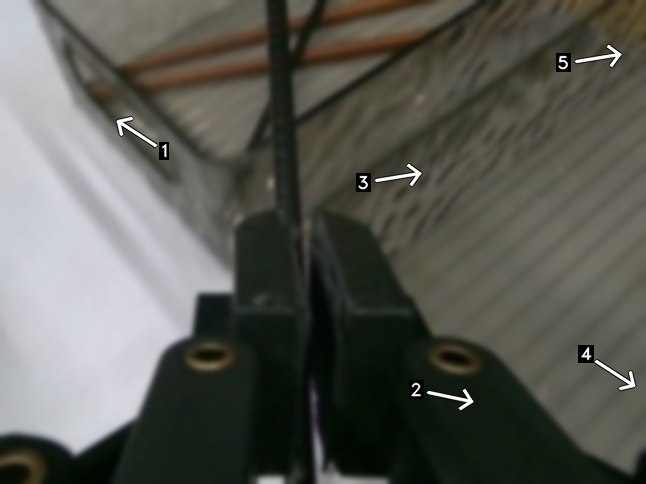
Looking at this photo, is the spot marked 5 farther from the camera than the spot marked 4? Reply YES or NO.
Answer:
YES
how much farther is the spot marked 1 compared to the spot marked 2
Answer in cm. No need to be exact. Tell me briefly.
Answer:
Just about 19 cm.
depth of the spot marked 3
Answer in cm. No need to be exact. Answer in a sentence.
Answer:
That's 22 cm.
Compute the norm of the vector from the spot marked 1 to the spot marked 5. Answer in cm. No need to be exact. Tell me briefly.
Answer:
Roughly 23 cm in a straight line.
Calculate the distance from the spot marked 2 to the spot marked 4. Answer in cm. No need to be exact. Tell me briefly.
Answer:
Just about 20 cm.
